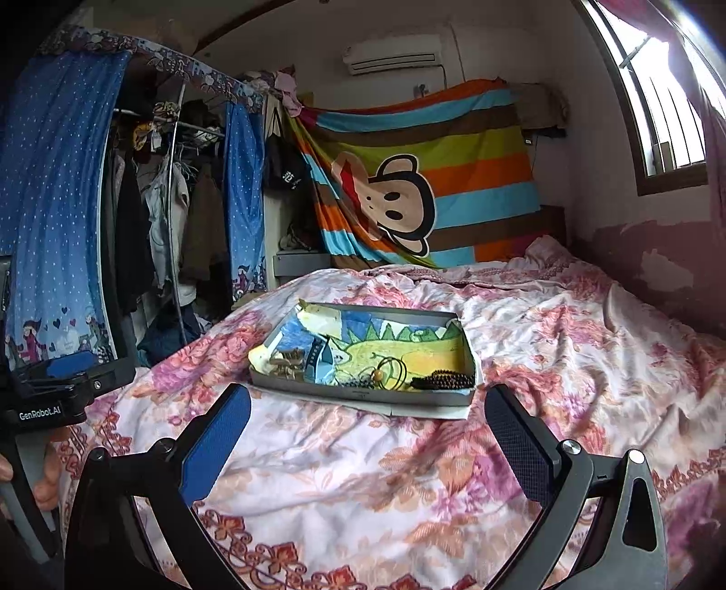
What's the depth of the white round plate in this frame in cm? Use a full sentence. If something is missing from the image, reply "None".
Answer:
None
Locate the tray and estimate the distance from the camera (cm). If something is missing from the image, reply "None".
Answer:
(363, 396), 37.8 centimetres
